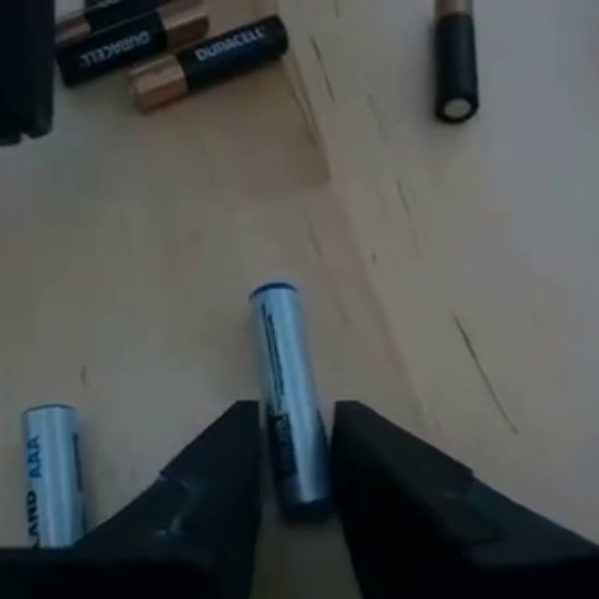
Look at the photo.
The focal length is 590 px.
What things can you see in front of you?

I can see several black and copper batteries, two pale silvery-blue batteries, and my dark gripper fingers.

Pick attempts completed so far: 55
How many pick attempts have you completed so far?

I have completed 55 pick attempts so far.

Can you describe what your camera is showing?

My dark gripper fingers are on either side of a pale battery, with more batteries lying around on a light surface.

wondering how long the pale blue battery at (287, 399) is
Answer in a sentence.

The longest side of the pale blue battery at (287, 399) is approximately 42 mm.

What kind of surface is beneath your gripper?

It is a light, wood-like surface with a few dark streaks.

